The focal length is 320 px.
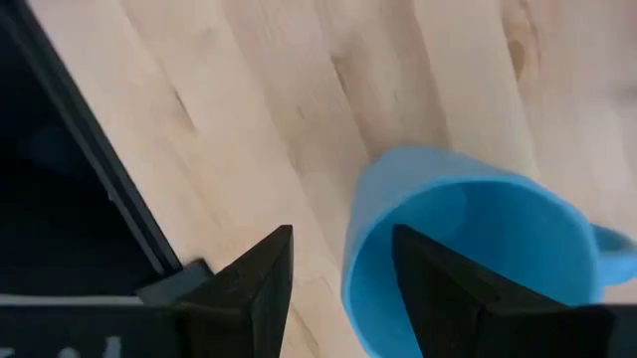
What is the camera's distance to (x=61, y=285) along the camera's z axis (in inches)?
9.44

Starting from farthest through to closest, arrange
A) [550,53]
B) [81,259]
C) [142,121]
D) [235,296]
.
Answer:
[81,259], [142,121], [550,53], [235,296]

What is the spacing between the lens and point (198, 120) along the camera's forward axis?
0.199m

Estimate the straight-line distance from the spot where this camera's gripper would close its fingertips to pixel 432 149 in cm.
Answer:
10.3

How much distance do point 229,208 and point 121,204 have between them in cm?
7.4

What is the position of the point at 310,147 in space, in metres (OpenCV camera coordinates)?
(-0.003, -0.021, 0.199)

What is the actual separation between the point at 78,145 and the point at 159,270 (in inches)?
3.89

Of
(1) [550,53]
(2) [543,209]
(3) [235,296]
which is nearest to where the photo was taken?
(3) [235,296]

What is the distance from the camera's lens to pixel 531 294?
6.2 centimetres

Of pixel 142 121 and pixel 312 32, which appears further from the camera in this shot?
pixel 142 121

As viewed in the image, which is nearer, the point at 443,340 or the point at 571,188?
the point at 443,340

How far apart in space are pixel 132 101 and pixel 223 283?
176 mm

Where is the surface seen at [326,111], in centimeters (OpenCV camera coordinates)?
(0.7, -4.1, 19.3)

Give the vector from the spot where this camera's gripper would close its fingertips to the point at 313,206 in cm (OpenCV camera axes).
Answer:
(-1.2, -0.3, 10.1)

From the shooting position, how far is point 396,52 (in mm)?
181

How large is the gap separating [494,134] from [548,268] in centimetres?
9.2

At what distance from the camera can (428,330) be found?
0.267 feet

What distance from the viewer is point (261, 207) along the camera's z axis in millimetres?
213

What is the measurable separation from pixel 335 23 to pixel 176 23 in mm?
90

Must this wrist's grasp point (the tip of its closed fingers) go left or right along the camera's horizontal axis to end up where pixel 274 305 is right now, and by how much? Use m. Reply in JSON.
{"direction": "left", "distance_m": 0.020}

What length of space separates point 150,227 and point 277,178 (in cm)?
9.6

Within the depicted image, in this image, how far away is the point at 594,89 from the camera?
7.06 inches

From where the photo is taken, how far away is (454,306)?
0.228ft

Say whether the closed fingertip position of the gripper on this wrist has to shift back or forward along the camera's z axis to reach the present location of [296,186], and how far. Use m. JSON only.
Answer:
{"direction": "forward", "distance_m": 0.098}

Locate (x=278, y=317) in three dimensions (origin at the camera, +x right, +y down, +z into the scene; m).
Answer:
(-0.009, 0.034, 0.081)

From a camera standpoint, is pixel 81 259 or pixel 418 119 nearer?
pixel 418 119

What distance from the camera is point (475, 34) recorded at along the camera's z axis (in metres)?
0.176
